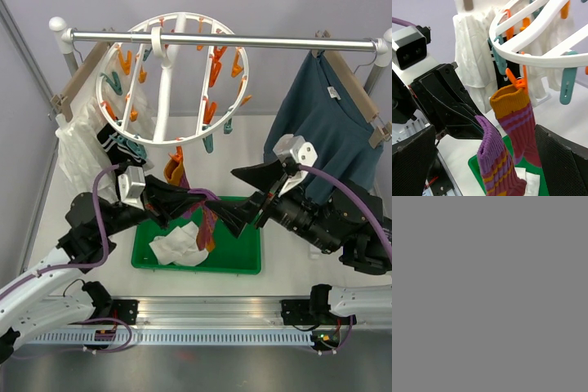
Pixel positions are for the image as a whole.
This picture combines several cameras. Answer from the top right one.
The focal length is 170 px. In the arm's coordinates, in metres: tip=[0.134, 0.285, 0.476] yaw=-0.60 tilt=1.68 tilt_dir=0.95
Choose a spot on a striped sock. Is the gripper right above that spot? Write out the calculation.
Striped sock: at (493, 171)
Spot straight below the gripper: (493, 156)
Gap right in the picture ≈ -0.003 m
Gap up in the picture ≈ -0.007 m
Picture right, in the arm's axes = (cos(yaw), sin(yaw)) = (cos(-0.60), sin(-0.60)) = (0.825, -0.565)
Picture up, in the arm's axes = (-sin(yaw), cos(yaw)) = (0.565, 0.825)
Move = gap right × picture right + gap up × picture up = -0.003 × (0.825, -0.565) + (-0.007) × (0.565, 0.825) = (-0.006, -0.004) m
New position = tip + move = (0.134, 0.285) + (-0.006, -0.004) = (0.128, 0.281) m
Distance to move = √((-0.006)² + (-0.004)²) = 0.007 m
Lined up (within 0.02 m)? 0.007 < 0.02, so yes
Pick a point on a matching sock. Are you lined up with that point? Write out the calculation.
Matching sock: at (516, 115)
Spot straight below the gripper: (493, 156)
Gap right in the picture ≈ 0.032 m
Gap up in the picture ≈ 0.093 m
Picture right, in the arm's axes = (cos(yaw), sin(yaw)) = (cos(-0.60), sin(-0.60)) = (0.825, -0.565)
Picture up, in the arm's axes = (-sin(yaw), cos(yaw)) = (0.565, 0.825)
Move = gap right × picture right + gap up × picture up = 0.032 × (0.825, -0.565) + 0.093 × (0.565, 0.825) = (0.079, 0.059) m
New position = tip + move = (0.134, 0.285) + (0.079, 0.059) = (0.213, 0.344) m
Distance to move = √(0.079² + 0.059²) = 0.099 m
Lined up (within 0.02 m)? 0.099 ≥ 0.02, so no
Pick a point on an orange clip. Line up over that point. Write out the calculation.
Orange clip: at (516, 80)
Spot straight below the gripper: (493, 156)
Gap right in the picture ≈ 0.040 m
Gap up in the picture ≈ 0.126 m
Picture right, in the arm's axes = (cos(yaw), sin(yaw)) = (cos(-0.60), sin(-0.60)) = (0.825, -0.565)
Picture up, in the arm's axes = (-sin(yaw), cos(yaw)) = (0.565, 0.825)
Move = gap right × picture right + gap up × picture up = 0.040 × (0.825, -0.565) + 0.126 × (0.565, 0.825) = (0.104, 0.081) m
New position = tip + move = (0.134, 0.285) + (0.104, 0.081) = (0.238, 0.366) m
Distance to move = √(0.104² + 0.081²) = 0.132 m
Lined up to begin with (within 0.02 m)? 0.132 ≥ 0.02, so no
